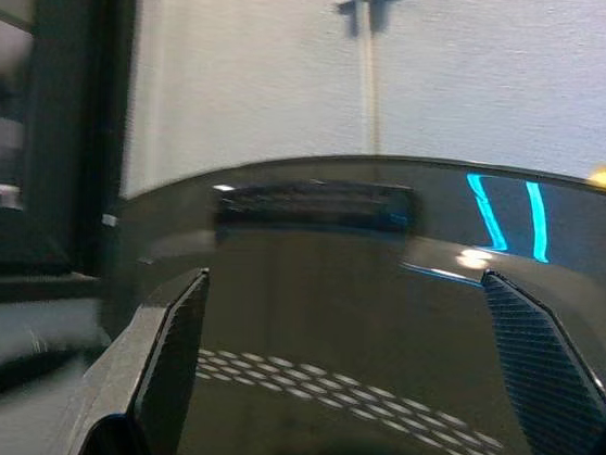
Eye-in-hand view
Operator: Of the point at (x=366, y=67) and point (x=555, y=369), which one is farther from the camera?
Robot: The point at (x=366, y=67).
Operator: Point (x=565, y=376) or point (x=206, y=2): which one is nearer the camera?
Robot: Point (x=565, y=376).
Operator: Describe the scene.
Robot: Two dark gripper fingers frame a large, glossy dark surface with a curved top edge, which shows reflections including bright blue streaks and a row of light spots. Behind it is a pale textured wall with a thin vertical strip running up it. A dark frame stands on the left.
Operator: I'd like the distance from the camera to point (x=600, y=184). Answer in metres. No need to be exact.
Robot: 0.22 m.
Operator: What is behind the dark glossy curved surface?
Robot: A pale textured wall
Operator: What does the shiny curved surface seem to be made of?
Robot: Glossy dark plastic or glass
